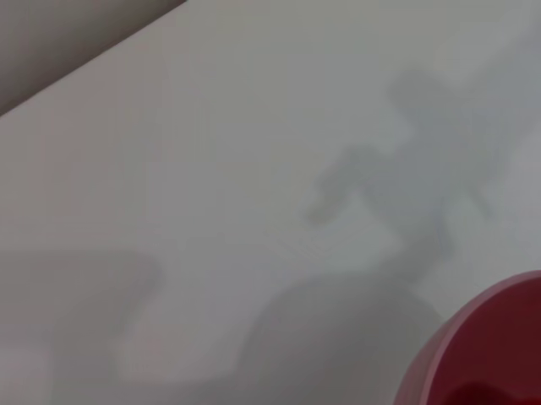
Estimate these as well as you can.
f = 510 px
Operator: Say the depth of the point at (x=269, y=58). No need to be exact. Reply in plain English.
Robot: It's 406 millimetres away.
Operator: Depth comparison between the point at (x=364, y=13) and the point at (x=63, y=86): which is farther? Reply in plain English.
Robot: I think the point at (x=364, y=13).
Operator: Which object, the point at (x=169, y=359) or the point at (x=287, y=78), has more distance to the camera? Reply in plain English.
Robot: That would be the point at (x=287, y=78).
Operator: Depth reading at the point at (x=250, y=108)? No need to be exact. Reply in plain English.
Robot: 379 millimetres.
